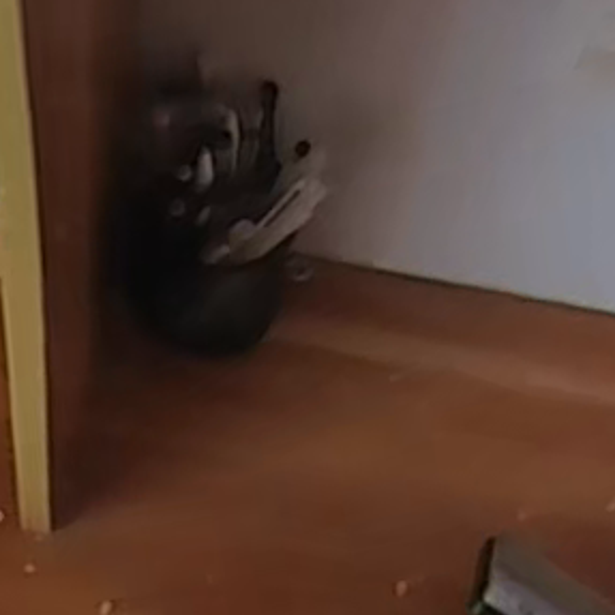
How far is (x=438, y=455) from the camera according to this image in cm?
68.9

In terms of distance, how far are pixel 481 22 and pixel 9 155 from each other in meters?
0.272

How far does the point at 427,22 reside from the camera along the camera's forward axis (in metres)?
0.586

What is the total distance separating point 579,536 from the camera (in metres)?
0.680

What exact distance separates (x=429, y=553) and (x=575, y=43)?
0.880 feet

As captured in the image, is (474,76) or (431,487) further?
(431,487)

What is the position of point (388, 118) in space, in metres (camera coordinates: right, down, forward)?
(0.042, -0.099, 0.658)

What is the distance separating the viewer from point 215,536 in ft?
2.103

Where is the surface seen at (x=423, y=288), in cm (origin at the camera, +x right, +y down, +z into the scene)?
(7.0, -1.2, 76.9)

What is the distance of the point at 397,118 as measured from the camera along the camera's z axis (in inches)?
25.88

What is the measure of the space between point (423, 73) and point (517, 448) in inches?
8.53

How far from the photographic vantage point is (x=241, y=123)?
24.67 inches

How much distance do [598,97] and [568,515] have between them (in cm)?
22.6

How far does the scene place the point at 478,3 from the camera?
567 millimetres

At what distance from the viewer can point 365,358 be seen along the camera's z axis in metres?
0.715

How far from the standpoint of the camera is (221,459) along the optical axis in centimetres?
66.1

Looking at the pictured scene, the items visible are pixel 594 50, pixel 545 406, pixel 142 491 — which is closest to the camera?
pixel 594 50

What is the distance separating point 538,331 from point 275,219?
22.3 centimetres

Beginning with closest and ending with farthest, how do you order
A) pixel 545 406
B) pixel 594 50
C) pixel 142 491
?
pixel 594 50, pixel 142 491, pixel 545 406

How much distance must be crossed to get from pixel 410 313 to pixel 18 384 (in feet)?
0.997

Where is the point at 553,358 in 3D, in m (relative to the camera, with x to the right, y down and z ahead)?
(0.142, 0.030, 0.740)

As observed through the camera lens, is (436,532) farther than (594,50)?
Yes

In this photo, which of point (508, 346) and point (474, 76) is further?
point (508, 346)
